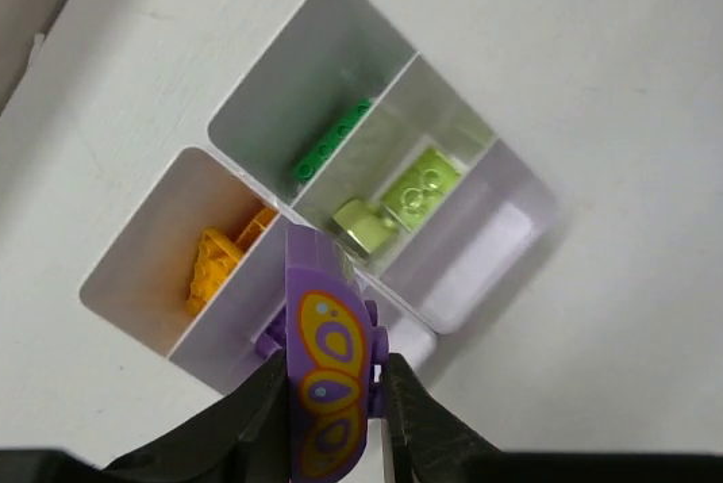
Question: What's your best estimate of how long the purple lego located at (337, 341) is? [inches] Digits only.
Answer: 2.4

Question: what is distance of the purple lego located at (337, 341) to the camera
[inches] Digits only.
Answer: 4.9

